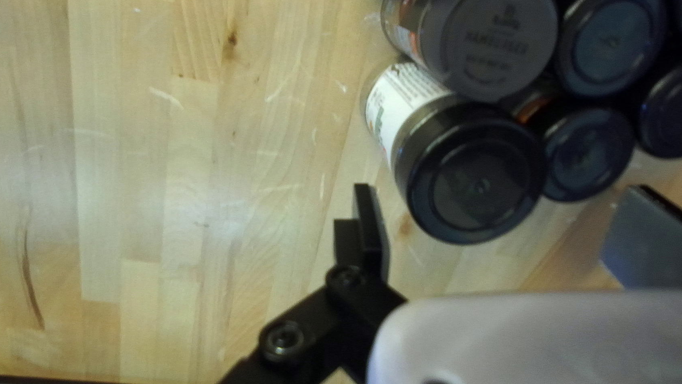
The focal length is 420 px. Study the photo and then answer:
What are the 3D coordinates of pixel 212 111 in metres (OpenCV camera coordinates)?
(-0.082, -0.051, 0.266)

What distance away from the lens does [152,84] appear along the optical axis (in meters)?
0.255

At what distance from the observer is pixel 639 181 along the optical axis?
32.7cm

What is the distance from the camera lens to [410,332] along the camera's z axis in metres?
0.086

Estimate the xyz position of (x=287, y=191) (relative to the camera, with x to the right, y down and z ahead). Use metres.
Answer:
(-0.038, 0.000, 0.298)

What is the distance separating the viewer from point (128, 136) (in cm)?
26.7

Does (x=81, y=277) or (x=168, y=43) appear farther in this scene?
(x=81, y=277)

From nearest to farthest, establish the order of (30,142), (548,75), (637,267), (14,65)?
(637,267) → (548,75) → (14,65) → (30,142)

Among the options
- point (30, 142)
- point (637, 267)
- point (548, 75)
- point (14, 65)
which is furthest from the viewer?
point (30, 142)

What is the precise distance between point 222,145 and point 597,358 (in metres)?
0.244

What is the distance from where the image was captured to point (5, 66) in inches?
9.45

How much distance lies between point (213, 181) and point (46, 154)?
0.349ft

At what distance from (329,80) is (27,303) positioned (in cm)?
28.6

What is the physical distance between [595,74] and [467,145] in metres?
0.061

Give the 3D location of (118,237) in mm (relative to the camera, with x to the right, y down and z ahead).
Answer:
(-161, 33, 299)

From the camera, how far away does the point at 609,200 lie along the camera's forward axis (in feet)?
1.084

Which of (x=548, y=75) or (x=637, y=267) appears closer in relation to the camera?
(x=637, y=267)

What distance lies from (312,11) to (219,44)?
58 millimetres

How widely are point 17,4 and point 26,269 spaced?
186 mm

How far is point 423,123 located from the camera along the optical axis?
167 millimetres

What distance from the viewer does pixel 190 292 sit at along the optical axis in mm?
328

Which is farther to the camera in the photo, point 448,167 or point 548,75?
point 548,75

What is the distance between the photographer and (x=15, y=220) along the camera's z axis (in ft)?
0.931
